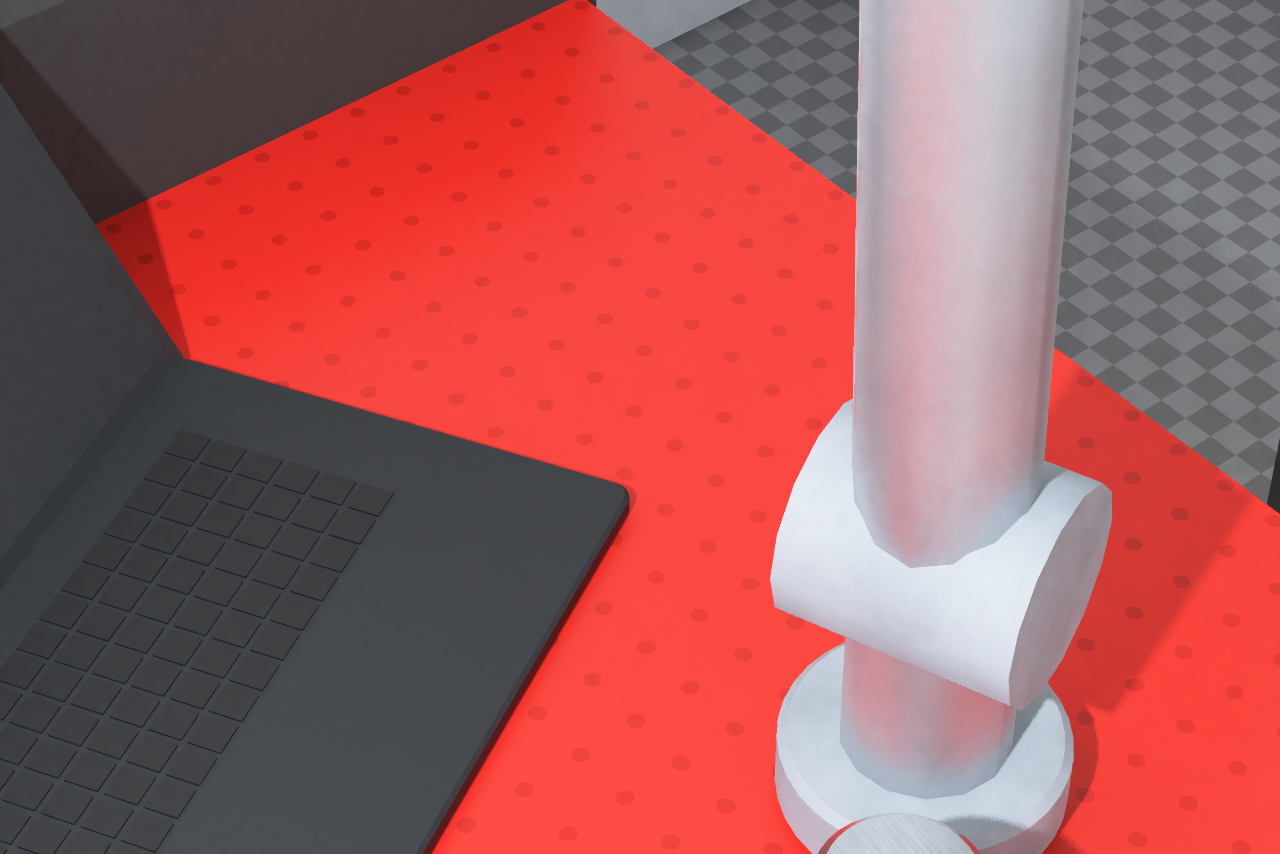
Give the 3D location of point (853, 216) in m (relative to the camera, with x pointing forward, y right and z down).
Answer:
(1.567, 0.109, -0.108)

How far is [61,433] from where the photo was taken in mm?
1404

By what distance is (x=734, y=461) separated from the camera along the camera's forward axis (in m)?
1.438

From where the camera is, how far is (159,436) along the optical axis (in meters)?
1.434

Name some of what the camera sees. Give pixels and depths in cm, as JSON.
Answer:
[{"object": "laptop", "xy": [243, 579], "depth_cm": 136.8}]

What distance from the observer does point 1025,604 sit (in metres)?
1.136

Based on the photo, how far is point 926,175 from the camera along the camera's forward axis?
3.300 ft

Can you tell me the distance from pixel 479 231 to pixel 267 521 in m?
0.237

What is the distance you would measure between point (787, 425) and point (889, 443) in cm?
34.4

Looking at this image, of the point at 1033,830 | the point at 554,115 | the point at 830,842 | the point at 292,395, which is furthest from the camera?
the point at 554,115

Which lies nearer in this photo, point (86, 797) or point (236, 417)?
point (86, 797)

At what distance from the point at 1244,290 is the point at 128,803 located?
1861 mm

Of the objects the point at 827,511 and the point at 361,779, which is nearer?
the point at 827,511

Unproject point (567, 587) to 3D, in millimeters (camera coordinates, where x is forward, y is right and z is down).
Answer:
(1363, -32, 72)

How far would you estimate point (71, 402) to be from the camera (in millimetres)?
1412

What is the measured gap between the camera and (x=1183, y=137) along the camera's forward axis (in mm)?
3104

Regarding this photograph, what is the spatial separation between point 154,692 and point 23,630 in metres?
0.072

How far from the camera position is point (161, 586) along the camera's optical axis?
136.4 cm
